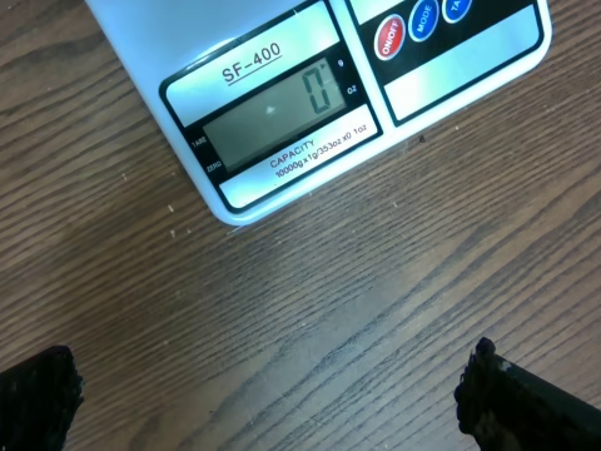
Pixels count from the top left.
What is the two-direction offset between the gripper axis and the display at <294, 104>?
right: 0.7 cm, up: 4.6 cm
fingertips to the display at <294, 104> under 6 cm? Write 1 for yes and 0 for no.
0
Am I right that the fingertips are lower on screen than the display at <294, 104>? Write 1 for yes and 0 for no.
1
